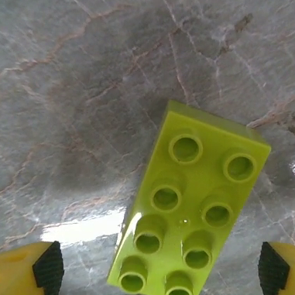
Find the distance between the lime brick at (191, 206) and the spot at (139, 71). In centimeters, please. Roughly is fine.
Around 5 centimeters.
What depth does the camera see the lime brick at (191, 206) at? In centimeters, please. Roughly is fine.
Approximately 9 centimeters.
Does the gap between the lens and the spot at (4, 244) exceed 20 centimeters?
No
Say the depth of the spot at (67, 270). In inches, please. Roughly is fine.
Close to 5 inches.
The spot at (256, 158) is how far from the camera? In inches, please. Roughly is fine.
It's about 3 inches away.
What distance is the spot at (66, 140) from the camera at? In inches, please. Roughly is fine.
Maybe 4 inches.
